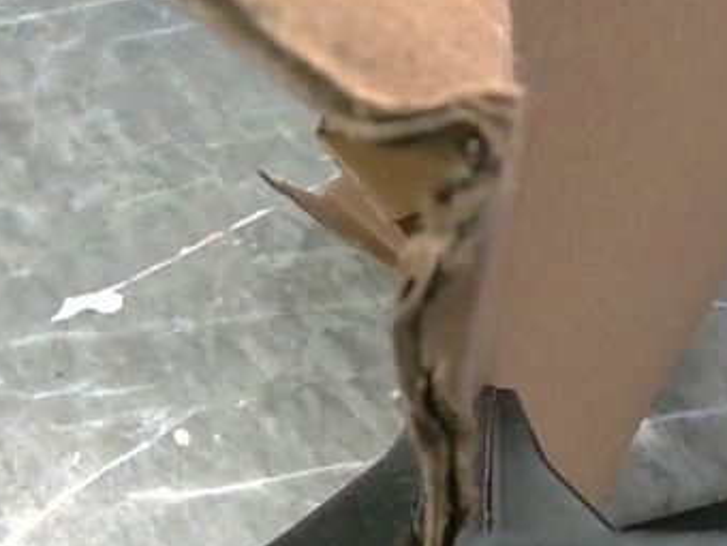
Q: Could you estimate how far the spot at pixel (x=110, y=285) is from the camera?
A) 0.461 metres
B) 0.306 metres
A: A
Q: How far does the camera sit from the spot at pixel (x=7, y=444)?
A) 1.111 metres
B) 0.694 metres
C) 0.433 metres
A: C
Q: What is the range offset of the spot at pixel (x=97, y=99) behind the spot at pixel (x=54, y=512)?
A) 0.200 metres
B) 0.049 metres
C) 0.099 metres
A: C
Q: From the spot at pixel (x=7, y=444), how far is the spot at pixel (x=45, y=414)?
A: 0.020 metres
